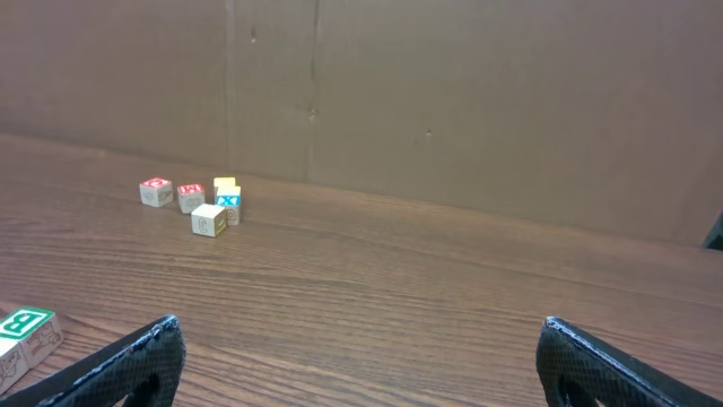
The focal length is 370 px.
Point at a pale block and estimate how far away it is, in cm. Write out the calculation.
Pixel: (209, 214)
Opposite edges: (208, 205), (208, 235)
Size in pixels = 235 − 205 = 30 px
True size ≈ 3.9 cm
Distance = focal length × true size ÷ size in pixels = 370 × 3.9 ÷ 30 = 48.1 cm
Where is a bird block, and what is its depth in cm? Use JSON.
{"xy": [229, 192], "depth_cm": 50.8}
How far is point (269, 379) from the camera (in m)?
0.290
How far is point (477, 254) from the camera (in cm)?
49.1
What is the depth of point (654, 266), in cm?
51.4
